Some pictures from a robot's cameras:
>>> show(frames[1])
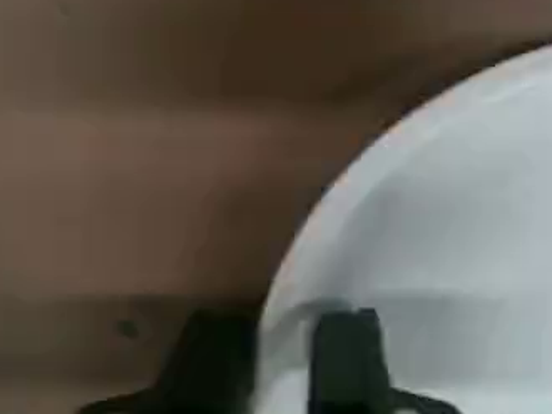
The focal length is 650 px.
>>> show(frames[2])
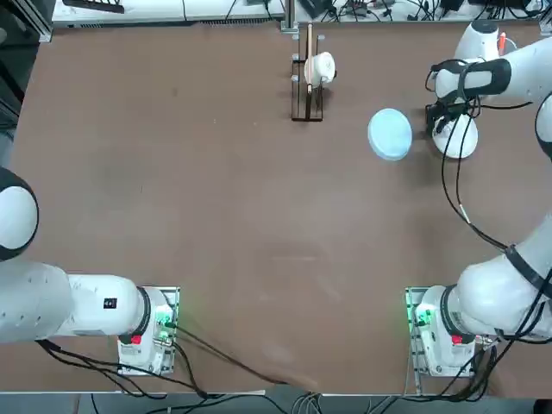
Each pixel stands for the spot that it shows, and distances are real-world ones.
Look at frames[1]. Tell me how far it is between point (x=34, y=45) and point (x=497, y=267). 13.0 centimeters
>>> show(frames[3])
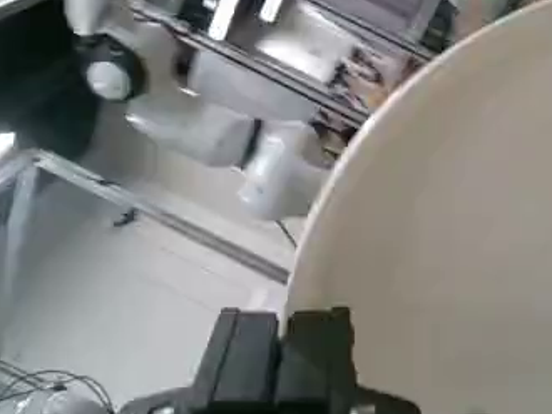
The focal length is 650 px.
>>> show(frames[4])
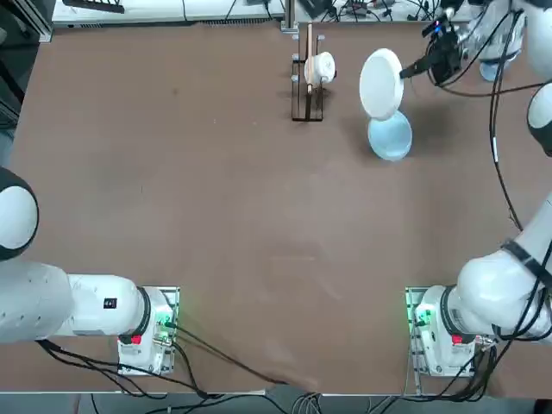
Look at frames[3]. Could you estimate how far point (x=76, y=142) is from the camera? 654.5 centimeters
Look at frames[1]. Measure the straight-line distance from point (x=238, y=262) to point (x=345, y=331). 4.3 centimeters
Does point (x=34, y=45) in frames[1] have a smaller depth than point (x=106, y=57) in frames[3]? yes
